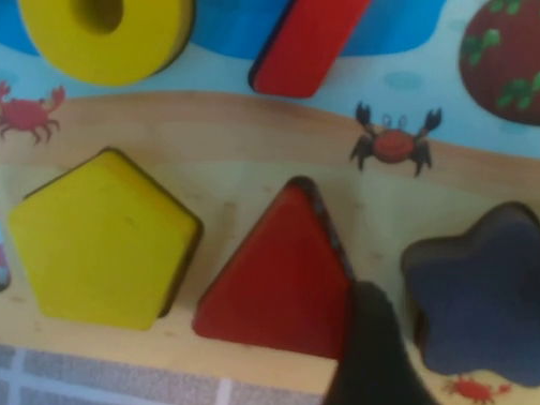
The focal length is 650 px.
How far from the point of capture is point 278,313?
0.130 meters

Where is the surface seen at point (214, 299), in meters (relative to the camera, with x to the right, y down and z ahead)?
(-0.011, 0.020, 0.131)

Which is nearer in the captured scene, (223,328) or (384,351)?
(384,351)

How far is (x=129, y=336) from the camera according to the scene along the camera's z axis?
0.143 m

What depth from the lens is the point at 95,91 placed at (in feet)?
0.414

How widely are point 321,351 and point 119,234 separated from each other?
0.047m

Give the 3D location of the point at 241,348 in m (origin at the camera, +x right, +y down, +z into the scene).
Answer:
(-0.006, 0.032, 0.140)

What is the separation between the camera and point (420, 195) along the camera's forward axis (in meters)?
0.125

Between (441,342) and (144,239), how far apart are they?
61 mm

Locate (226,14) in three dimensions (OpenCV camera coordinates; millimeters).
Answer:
(-8, -34, 118)

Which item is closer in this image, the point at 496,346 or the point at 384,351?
the point at 384,351

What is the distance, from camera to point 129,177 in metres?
0.127

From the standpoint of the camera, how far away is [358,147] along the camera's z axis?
0.406 feet

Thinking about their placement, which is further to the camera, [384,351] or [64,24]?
[64,24]

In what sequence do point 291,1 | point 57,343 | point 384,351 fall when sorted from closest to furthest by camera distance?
point 384,351 < point 291,1 < point 57,343

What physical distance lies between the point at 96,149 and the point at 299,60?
4.5 centimetres

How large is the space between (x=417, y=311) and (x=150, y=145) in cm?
6.3

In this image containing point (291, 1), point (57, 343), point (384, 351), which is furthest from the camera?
point (57, 343)

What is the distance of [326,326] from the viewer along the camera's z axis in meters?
0.130

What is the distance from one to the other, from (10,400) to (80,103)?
7.8 cm

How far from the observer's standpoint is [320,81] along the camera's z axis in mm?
117

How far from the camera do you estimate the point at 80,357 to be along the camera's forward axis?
0.149 m
